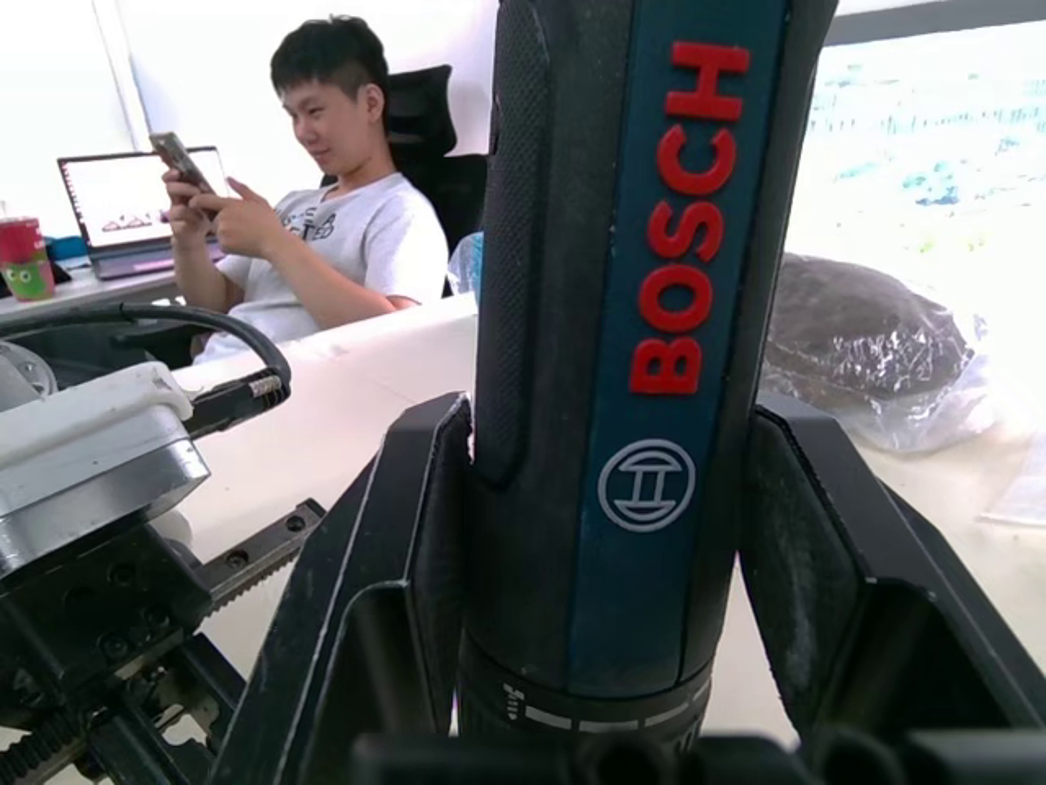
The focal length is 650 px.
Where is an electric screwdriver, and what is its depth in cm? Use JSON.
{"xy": [648, 123], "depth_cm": 6.1}
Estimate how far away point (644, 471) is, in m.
0.072
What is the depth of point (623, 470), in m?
0.071
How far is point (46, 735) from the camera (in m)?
0.153
